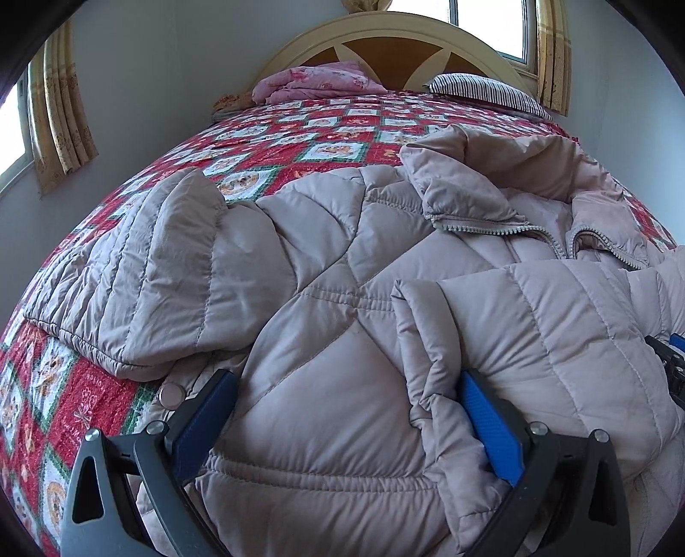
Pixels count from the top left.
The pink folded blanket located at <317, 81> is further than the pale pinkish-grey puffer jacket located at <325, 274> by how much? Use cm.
73.9 cm
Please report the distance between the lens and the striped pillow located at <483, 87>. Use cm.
81.3 cm
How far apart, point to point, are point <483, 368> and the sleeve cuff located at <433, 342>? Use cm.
2.6 cm
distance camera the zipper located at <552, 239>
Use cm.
15.6 cm
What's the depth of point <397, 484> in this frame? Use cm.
7.5 cm
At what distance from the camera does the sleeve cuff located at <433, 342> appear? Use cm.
9.7 cm
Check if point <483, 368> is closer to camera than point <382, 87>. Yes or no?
yes
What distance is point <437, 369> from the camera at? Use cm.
9.2 cm
